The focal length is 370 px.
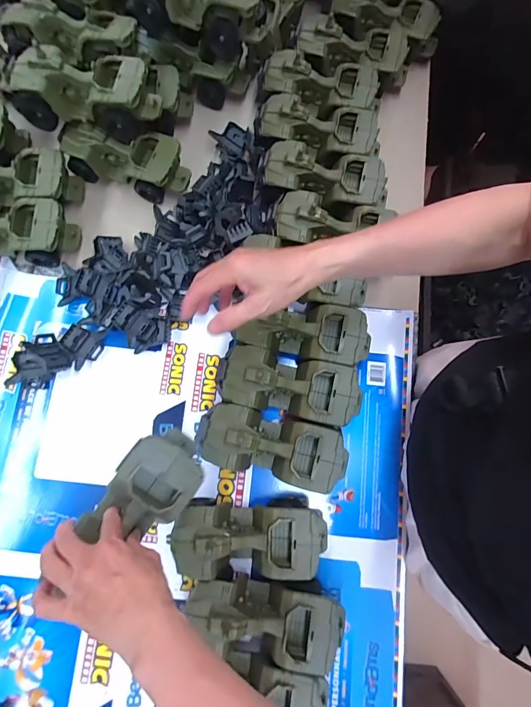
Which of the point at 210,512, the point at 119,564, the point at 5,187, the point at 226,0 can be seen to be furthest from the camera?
the point at 5,187

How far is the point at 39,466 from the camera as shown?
1.677 feet

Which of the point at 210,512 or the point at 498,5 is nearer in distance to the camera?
the point at 210,512

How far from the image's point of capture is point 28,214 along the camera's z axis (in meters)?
0.519

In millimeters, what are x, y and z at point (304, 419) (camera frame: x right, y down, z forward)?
(49, 84, 470)

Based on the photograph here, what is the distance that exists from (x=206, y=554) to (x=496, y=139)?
1430 mm

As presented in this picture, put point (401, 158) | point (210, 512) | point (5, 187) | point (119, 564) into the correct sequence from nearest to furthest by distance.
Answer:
1. point (119, 564)
2. point (210, 512)
3. point (5, 187)
4. point (401, 158)

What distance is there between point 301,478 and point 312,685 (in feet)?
0.723

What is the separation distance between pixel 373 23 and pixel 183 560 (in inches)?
33.18

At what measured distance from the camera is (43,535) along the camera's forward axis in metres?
0.493

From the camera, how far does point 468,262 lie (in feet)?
1.163

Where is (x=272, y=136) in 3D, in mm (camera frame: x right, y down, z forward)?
(10, -321, 543)

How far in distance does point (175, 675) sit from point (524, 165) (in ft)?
5.304

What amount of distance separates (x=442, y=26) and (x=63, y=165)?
2.035ft

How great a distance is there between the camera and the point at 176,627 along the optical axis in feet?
0.935

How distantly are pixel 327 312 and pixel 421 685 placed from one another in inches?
43.16

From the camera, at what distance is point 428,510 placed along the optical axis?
0.365m

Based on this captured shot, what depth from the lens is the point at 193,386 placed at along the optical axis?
532 millimetres

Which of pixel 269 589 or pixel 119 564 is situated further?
pixel 269 589

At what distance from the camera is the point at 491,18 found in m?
0.537

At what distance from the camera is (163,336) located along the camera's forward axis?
530mm

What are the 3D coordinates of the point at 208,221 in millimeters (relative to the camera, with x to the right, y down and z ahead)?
(-84, -195, 541)
